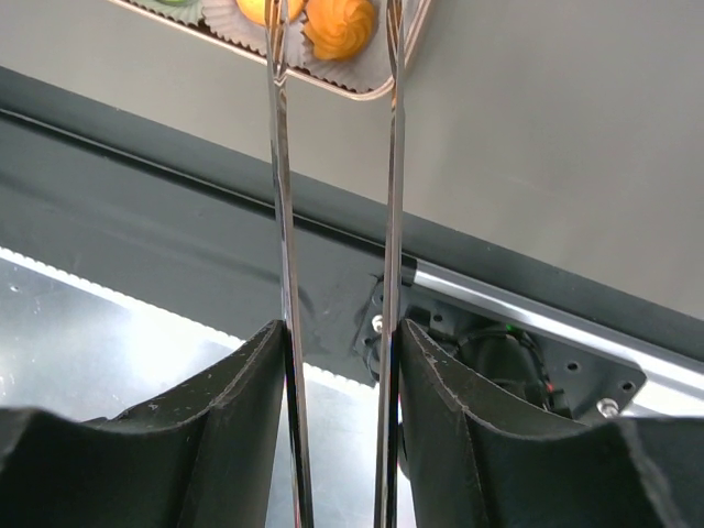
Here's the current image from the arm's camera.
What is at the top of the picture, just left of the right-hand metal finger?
It is an orange, swirled piece that looks like a confection, sitting in a pale paper cup.
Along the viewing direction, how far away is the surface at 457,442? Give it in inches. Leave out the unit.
2.6
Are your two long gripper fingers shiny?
Yes, they're shiny metal.
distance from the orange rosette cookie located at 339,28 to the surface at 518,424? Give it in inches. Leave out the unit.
8.7
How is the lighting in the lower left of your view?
Bright, with some glare.
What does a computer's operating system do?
It manages the computer's hardware and lets other programs run on it.
